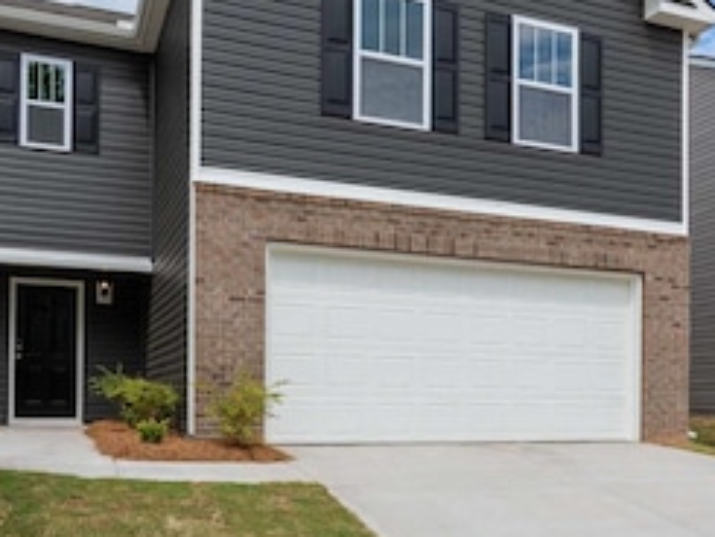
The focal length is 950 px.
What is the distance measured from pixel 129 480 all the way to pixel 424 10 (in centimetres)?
659

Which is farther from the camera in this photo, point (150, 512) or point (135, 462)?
point (135, 462)

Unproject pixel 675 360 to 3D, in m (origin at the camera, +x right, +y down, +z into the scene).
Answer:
(4.20, 1.22, 12.44)

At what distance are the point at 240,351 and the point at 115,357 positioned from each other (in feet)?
14.0

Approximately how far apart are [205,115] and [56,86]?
4.10m

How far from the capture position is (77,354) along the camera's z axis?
1354 centimetres

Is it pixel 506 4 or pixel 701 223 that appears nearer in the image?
pixel 506 4

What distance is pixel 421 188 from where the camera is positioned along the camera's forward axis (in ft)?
36.5

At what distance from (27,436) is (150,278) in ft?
10.3

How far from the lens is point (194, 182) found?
10.1 metres

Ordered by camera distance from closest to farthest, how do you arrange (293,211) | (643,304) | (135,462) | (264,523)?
(264,523) → (135,462) → (293,211) → (643,304)

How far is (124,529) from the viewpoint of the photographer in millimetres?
6345

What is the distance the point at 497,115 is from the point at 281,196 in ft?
9.89

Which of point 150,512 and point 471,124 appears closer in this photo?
point 150,512

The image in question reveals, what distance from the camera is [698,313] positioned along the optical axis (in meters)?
19.3

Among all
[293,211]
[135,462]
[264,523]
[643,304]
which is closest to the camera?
[264,523]

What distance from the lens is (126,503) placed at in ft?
22.9

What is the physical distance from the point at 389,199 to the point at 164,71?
391 cm

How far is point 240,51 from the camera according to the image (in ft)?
34.3

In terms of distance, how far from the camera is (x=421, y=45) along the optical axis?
1136cm

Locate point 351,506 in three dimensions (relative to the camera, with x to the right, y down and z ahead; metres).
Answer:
(-0.05, 1.91, 7.55)

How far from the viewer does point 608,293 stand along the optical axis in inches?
483

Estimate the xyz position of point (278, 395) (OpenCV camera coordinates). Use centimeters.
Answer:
(-85, 138, 1020)
